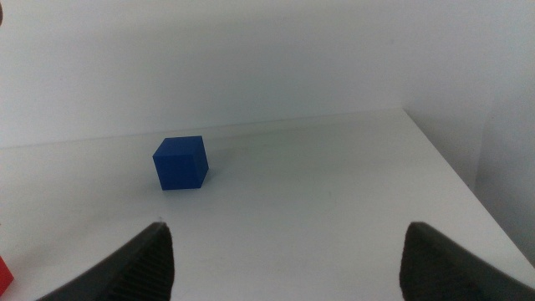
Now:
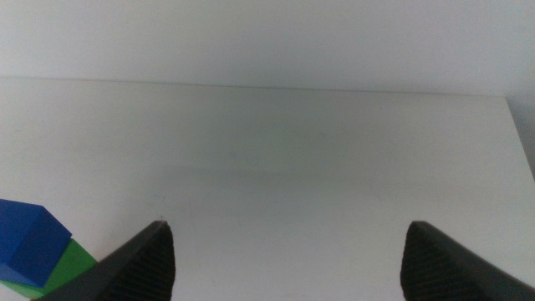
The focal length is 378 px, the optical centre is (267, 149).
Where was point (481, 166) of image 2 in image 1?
[386, 148]
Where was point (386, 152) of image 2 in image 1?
[300, 150]
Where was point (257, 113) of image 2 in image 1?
hidden
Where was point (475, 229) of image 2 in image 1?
[385, 186]
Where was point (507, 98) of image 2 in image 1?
[404, 108]
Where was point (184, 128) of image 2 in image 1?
[105, 156]
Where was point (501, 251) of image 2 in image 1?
[411, 196]
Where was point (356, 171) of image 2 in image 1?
[273, 164]
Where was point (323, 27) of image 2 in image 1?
[231, 57]
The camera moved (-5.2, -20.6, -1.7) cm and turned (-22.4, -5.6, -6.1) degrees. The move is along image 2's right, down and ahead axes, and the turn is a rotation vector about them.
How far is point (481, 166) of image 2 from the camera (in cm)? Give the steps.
In image 1: (386, 148)
Lens distortion: small
Corrected for the turn = (386, 148) rotated by (22.4, 5.6, 6.1) degrees = (447, 6)
Disparity in y = 6 - 166 = -160 px
Pixels from centre = 6 - 149 = -143 px
Depth = (focal length · move down - pixels from centre · move ahead) / disparity = (378 · (-20.6) - (-143) · (-1.7)) / (-160) = (-7786.8 - 243.1) / (-160) = -8029.9 / (-160) = 50.2 cm
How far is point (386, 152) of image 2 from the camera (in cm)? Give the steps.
In image 1: (300, 150)
Lens distortion: small
Corrected for the turn = (300, 150) rotated by (22.4, 5.6, 6.1) degrees = (350, 0)
Disparity in y = 0 - 152 = -152 px
Pixels from centre = 0 - 149 = -149 px
Depth = (focal length · move down - pixels from centre · move ahead) / disparity = (378 · (-20.6) - (-149) · (-1.7)) / (-152) = (-7786.8 - 253.3) / (-152) = -8040.1 / (-152) = 52.9 cm
